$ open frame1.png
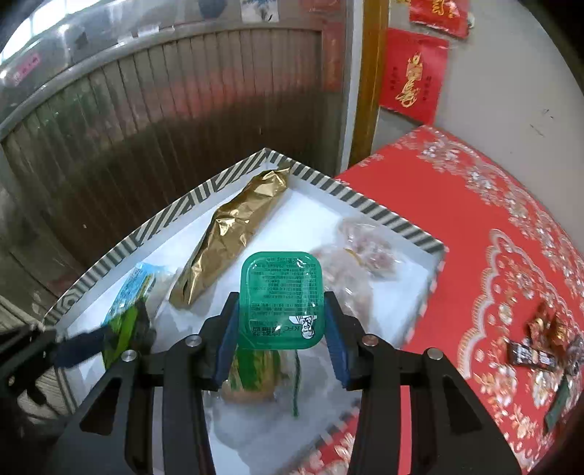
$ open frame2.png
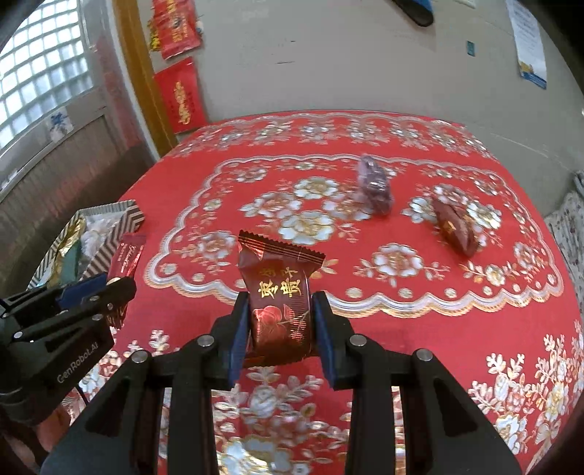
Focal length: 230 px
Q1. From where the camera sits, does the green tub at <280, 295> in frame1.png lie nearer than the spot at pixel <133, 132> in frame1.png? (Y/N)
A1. Y.

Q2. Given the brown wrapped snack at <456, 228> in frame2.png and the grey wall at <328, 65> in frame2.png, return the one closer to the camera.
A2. The brown wrapped snack.

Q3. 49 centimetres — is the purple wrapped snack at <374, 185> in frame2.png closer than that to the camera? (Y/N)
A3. Y.

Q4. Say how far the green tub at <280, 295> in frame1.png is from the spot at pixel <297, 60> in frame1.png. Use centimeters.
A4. Approximately 45.4 centimetres.

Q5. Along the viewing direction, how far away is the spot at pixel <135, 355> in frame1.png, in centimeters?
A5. Approximately 6.2 centimetres.

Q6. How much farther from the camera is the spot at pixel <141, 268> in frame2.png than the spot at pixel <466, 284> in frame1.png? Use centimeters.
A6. 7.2 centimetres.

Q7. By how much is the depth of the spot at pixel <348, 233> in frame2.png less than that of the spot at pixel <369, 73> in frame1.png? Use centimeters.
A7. 20.8 centimetres.

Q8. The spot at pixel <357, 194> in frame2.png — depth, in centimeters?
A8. Approximately 27.5 centimetres.

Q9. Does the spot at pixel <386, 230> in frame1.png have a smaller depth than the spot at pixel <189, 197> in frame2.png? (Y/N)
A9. Y.

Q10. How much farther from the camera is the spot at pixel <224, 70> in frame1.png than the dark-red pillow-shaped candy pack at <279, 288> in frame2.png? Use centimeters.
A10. 17.0 centimetres.

